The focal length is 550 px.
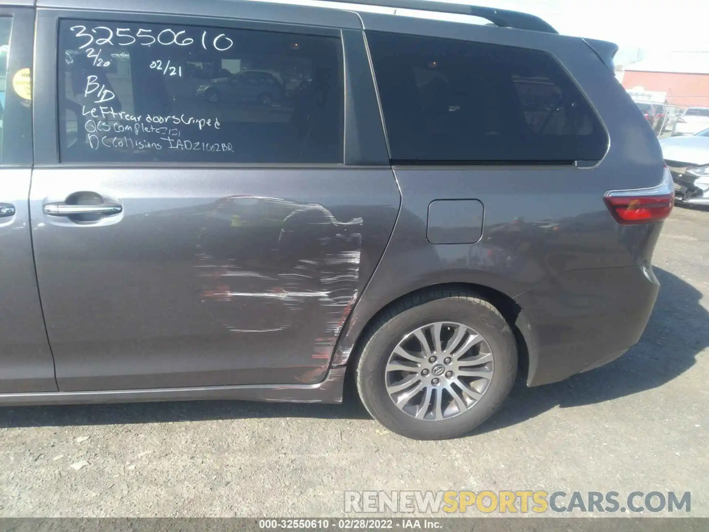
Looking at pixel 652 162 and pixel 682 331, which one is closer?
pixel 652 162

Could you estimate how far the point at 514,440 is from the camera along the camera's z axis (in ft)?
9.13

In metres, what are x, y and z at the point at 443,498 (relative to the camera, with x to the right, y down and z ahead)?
(0.39, 1.01, 2.40)

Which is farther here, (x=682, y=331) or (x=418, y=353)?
(x=682, y=331)

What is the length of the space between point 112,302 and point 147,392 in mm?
472

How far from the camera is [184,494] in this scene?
2357mm

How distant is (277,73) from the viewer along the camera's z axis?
2305 mm

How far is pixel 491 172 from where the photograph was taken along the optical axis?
2.45 m

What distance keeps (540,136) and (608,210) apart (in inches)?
17.8

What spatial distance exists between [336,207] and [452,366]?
38.1 inches

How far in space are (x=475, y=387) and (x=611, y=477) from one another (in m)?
0.72

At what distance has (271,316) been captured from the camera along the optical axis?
239 cm

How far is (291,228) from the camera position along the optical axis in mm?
2279

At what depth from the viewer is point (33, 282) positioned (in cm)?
218

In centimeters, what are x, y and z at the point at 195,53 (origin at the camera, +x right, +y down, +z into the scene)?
(-64, -86, 224)

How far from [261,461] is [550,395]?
1.69m

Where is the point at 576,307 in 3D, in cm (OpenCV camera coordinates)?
(104, 19, 259)

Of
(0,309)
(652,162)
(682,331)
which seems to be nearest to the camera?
(0,309)

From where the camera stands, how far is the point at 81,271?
7.20ft

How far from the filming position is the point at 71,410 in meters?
2.85

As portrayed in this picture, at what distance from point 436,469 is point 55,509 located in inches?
64.2

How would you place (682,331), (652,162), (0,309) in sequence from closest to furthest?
(0,309) → (652,162) → (682,331)
